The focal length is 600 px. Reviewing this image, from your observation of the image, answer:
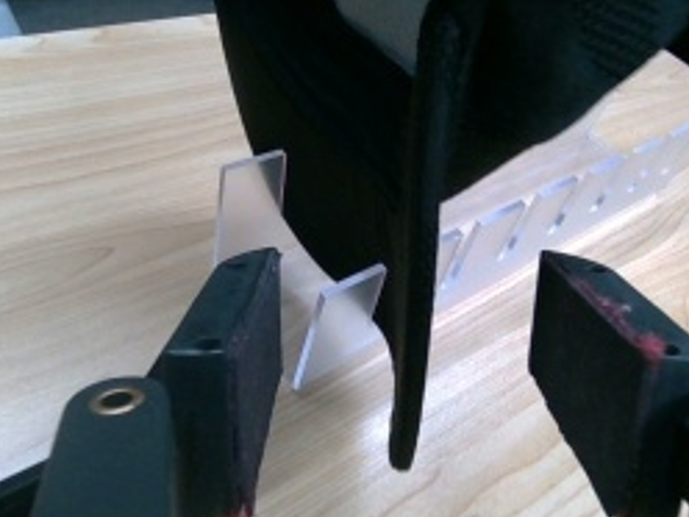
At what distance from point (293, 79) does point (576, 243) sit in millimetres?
204

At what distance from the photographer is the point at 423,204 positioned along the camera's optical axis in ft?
0.34

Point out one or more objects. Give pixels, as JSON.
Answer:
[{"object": "clear stand", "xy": [251, 204]}]

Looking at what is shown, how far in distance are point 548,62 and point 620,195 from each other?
28.0 centimetres

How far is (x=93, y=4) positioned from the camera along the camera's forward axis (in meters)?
1.58

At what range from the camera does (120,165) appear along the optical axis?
0.992 ft

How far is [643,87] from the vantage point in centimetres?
48.8

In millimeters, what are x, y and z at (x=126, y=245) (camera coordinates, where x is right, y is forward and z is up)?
(-98, 270, 6)

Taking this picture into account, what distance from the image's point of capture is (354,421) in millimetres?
239

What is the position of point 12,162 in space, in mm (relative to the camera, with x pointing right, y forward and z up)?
(-159, 287, 46)

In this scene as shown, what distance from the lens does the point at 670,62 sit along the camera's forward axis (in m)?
0.53

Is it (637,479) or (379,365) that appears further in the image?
(379,365)

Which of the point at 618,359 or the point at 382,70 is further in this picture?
the point at 382,70

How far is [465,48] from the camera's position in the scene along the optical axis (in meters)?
0.09

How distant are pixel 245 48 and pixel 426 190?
144 mm

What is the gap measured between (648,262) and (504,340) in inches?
4.78

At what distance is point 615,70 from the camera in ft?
0.29

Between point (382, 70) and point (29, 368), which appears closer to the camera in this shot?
point (382, 70)
